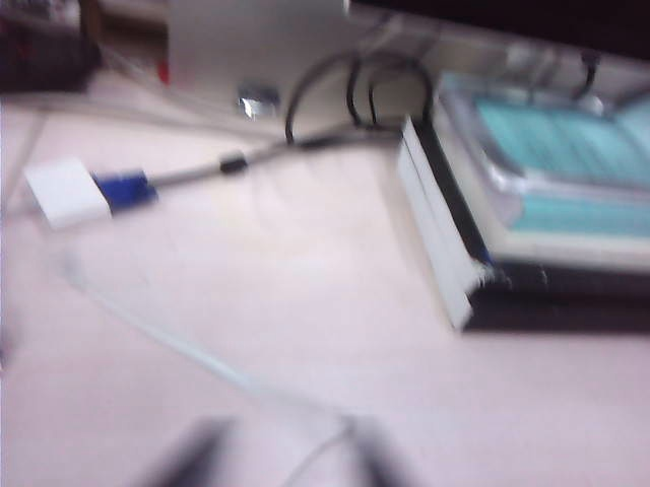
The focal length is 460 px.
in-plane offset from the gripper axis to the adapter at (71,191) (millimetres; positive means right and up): (-182, -49)
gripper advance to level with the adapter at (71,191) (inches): 9.6
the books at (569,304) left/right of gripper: right
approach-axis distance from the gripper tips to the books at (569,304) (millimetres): 223
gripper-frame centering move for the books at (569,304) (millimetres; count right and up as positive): (186, -132)
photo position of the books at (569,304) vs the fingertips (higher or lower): higher
